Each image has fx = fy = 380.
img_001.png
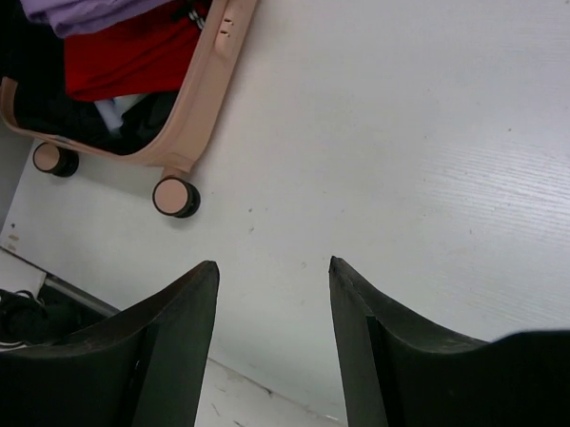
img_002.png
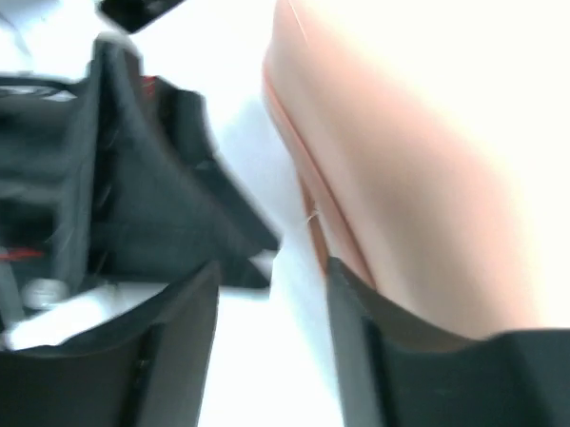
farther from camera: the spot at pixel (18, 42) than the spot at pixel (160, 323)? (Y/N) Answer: Y
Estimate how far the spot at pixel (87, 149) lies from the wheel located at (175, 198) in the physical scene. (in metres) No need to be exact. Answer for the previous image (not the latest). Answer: 0.14
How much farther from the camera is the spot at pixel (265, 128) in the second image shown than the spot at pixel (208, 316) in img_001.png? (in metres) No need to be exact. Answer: 0.26
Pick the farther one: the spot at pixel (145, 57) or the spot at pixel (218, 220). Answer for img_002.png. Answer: spot at pixel (145, 57)
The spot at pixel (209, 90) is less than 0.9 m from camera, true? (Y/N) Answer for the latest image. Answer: Y
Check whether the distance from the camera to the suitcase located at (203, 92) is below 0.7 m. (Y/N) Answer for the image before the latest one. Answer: Y
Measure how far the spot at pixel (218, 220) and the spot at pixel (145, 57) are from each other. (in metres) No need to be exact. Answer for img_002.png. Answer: 0.36
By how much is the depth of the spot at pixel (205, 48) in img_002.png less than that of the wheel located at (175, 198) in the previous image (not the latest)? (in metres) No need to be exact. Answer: 0.08
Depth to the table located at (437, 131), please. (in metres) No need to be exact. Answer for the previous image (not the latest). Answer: 0.43
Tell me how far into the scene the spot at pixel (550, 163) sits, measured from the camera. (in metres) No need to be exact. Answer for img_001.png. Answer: 0.38
